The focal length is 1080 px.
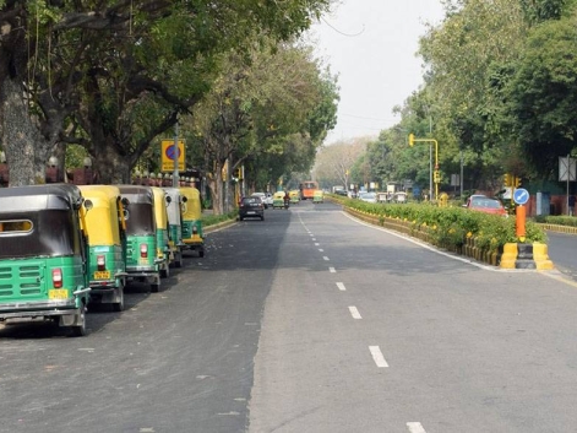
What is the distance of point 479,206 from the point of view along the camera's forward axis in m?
49.6

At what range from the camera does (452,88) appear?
75967 mm

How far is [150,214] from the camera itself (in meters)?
22.5

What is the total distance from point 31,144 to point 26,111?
2.59 feet

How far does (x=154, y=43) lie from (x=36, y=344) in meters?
14.2

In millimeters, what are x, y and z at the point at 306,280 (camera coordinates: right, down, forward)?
(417, 1444, 24544)

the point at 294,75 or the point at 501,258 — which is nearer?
the point at 501,258

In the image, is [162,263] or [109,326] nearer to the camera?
[109,326]

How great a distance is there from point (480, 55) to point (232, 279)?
49.1 metres

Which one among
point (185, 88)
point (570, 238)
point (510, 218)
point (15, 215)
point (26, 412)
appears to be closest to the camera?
point (26, 412)

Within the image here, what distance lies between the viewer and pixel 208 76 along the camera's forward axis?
39.0m

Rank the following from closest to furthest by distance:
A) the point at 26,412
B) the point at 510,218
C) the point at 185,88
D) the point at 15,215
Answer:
the point at 26,412, the point at 15,215, the point at 510,218, the point at 185,88

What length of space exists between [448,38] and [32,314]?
60601mm

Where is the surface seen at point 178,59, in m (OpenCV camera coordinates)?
(-2.94, -4.19, 28.93)

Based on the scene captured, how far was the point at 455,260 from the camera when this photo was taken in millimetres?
30851

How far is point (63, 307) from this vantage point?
15293 millimetres

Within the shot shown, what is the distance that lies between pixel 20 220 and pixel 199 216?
59.2 ft

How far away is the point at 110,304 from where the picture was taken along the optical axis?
19.1 metres

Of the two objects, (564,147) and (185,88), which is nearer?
(185,88)

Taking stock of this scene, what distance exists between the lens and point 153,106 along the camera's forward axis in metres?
40.5

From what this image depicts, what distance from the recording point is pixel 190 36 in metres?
26.5

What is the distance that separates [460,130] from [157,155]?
2276cm

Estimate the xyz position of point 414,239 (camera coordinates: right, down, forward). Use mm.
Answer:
(5141, 948, 44083)
